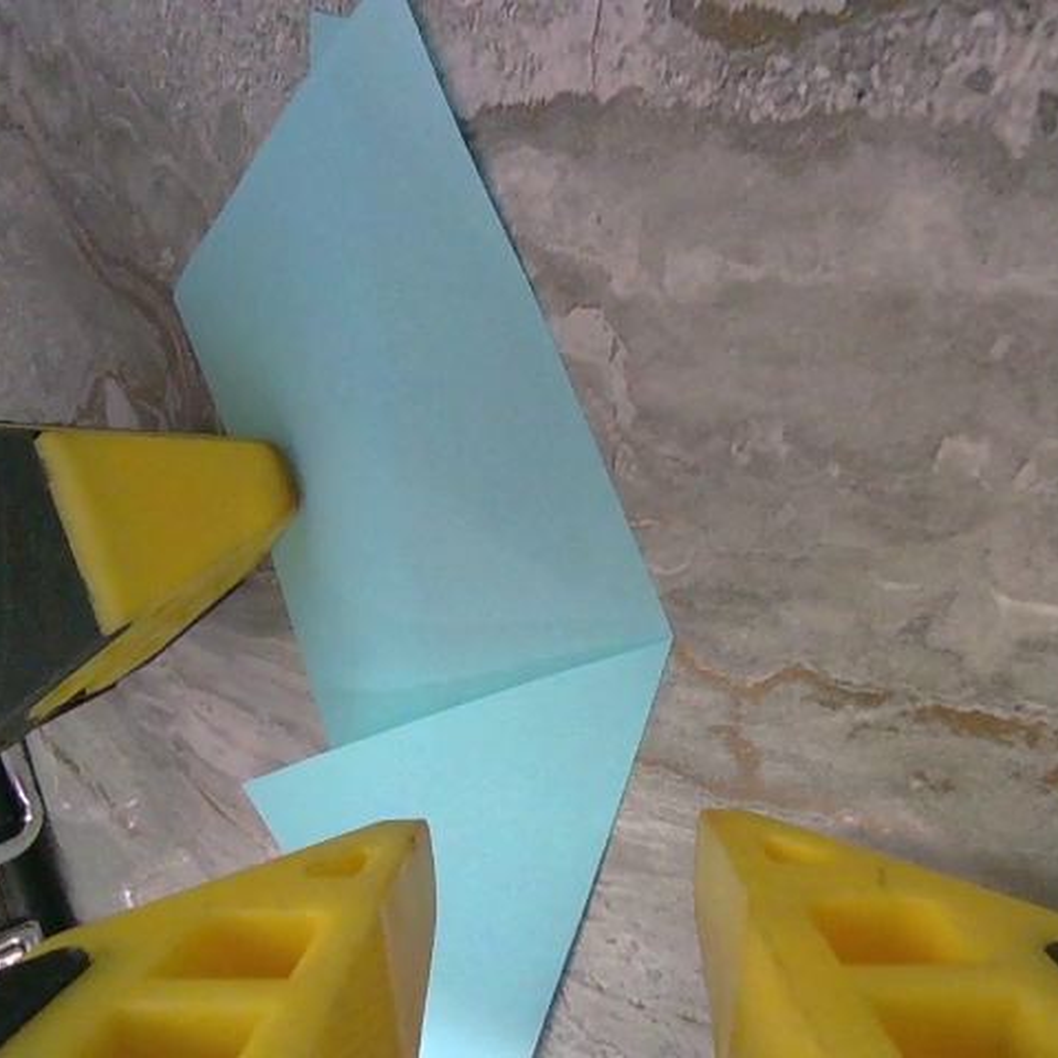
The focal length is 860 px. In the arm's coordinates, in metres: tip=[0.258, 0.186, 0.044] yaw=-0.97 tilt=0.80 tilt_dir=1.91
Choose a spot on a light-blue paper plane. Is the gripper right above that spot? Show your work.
Light-blue paper plane: at (481, 627)
Going straight down, the gripper lands at: (722, 755)
Gap right in the image ≈ -0.046 m
Gap up in the image ≈ 0.007 m
Image right, in the arm's axes = (cos(yaw), sin(yaw)) = (cos(-0.97), sin(-0.97)) = (0.565, -0.825)
Image up, in the arm's axes = (-sin(yaw), cos(yaw)) = (0.825, 0.565)
Move = gap right × image right + gap up × image up = -0.046 × (0.565, -0.825) + 0.007 × (0.825, 0.565) = (-0.020, 0.042) m
New position = tip + move = (0.258, 0.186) + (-0.020, 0.042) = (0.238, 0.228) m
Length of the move = √((-0.020)² + 0.042²) = 0.047 m
Lined up (within 0.02 m)? 0.047 ≥ 0.02, so no
